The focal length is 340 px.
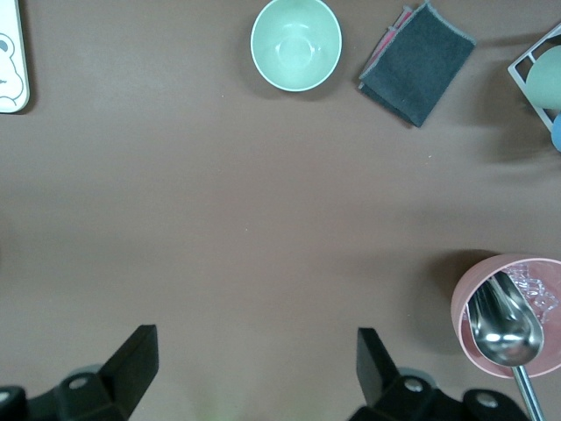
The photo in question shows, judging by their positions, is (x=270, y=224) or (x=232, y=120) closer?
(x=232, y=120)

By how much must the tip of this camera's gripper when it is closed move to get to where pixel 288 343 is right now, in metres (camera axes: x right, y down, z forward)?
(0.022, 0.175, 0.440)

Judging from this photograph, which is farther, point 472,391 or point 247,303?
point 247,303

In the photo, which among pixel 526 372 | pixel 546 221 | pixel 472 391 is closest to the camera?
pixel 472 391

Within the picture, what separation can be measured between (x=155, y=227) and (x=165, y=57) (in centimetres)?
26.3

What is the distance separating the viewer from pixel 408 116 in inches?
19.49

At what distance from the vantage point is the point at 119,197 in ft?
1.790

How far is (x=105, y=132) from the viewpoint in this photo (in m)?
0.521

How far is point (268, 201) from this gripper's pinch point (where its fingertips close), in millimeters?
389

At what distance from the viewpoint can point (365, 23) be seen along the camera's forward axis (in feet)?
1.586

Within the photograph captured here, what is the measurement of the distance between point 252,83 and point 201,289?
34.7 centimetres

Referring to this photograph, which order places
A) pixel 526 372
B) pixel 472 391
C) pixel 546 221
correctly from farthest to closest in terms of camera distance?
1. pixel 546 221
2. pixel 526 372
3. pixel 472 391

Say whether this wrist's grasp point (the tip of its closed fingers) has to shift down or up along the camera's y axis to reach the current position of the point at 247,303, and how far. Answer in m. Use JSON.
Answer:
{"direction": "down", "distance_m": 0.099}

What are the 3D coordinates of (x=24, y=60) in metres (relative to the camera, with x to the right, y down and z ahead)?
(-0.377, -0.220, 0.490)

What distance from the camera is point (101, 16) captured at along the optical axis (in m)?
0.483

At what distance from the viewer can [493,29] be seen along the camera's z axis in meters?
0.483

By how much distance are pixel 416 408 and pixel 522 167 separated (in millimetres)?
566

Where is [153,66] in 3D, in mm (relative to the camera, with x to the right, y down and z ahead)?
(-191, -216, 499)

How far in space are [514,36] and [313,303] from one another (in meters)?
0.508

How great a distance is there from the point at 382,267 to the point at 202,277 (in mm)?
304

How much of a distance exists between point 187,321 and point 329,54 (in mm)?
490

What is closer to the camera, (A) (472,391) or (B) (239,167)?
(A) (472,391)

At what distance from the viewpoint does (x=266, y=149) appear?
52.6cm

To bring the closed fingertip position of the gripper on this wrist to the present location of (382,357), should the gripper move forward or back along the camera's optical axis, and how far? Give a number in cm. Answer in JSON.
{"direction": "back", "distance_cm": 4.3}

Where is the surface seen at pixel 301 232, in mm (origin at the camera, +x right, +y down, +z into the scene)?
(30, 34, 556)

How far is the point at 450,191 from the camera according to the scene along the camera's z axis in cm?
53.9

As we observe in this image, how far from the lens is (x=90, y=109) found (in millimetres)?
514
